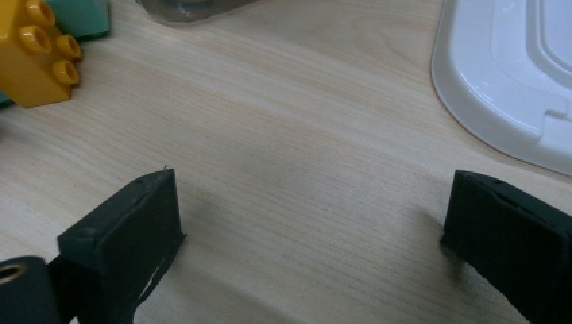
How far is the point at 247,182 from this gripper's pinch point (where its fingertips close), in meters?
0.023

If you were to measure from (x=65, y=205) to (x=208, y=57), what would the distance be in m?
0.083

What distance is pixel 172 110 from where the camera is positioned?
122mm

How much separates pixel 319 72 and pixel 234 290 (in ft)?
0.311

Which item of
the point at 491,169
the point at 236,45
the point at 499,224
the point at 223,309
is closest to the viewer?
the point at 499,224

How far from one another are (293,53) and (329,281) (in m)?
0.099

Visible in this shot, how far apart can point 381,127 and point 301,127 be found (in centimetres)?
3.2

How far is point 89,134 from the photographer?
116mm

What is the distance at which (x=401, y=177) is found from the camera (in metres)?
0.107

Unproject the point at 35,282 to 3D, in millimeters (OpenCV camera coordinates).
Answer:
(-38, 19, 45)

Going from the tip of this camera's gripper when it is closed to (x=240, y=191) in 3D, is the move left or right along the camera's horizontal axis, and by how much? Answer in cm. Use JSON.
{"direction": "left", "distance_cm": 2.5}

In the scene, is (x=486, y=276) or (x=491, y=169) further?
(x=491, y=169)

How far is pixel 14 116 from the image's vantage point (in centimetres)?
12.1

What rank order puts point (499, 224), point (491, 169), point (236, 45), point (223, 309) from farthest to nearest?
point (236, 45)
point (491, 169)
point (223, 309)
point (499, 224)

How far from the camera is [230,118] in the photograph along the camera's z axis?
120 mm

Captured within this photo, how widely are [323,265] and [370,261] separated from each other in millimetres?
15

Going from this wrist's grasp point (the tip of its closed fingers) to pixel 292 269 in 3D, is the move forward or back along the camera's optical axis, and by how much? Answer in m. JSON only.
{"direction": "back", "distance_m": 0.020}

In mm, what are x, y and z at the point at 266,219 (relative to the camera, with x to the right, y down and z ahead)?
(-6, 20, 100)

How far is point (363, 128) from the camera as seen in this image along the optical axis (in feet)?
0.382

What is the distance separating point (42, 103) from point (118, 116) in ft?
0.108

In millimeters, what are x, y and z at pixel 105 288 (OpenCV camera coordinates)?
(-32, 23, 52)

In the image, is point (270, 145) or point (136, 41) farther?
point (136, 41)

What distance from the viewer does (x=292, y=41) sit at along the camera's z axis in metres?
0.140

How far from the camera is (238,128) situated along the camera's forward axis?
0.117m

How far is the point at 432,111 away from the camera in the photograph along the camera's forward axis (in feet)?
0.395

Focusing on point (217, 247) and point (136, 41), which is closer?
point (217, 247)

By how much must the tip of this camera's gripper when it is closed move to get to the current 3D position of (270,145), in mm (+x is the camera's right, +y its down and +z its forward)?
(-15, -13, 1)
